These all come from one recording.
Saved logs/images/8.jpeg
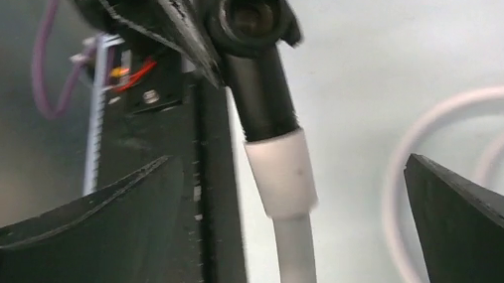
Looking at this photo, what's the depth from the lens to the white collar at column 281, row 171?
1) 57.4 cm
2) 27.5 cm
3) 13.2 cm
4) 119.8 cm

3

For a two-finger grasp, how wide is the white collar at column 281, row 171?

2.0 cm

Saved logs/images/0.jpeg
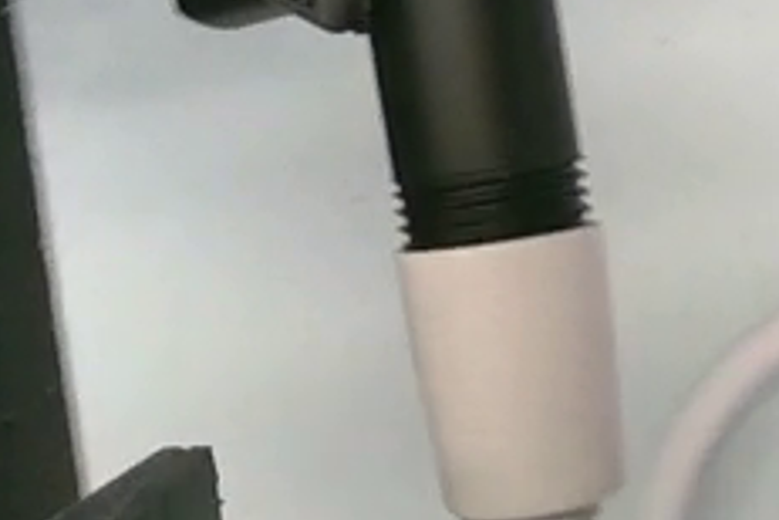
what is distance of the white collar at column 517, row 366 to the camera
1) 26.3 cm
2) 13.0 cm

2

